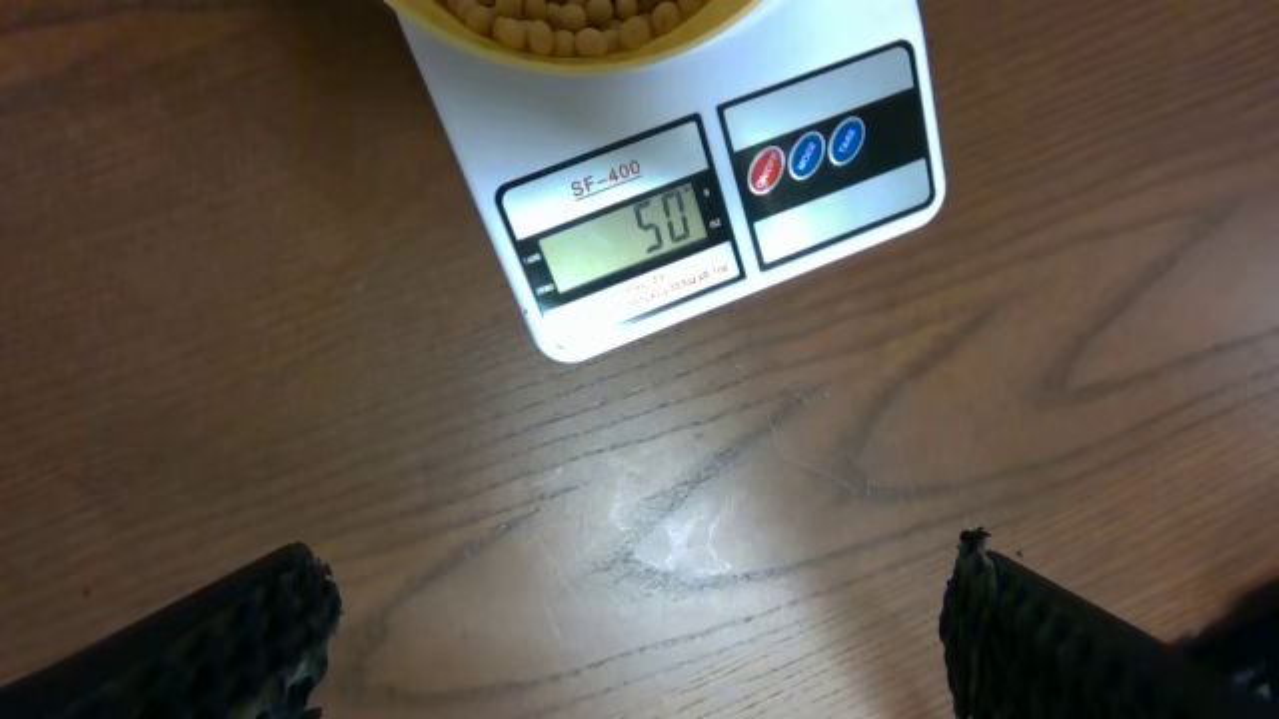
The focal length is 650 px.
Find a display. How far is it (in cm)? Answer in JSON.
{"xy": [654, 226], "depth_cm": 20.7}
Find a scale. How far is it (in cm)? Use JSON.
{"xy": [686, 178], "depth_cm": 20.5}
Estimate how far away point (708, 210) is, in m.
0.209
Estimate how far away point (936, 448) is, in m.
0.264
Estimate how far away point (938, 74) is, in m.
0.231
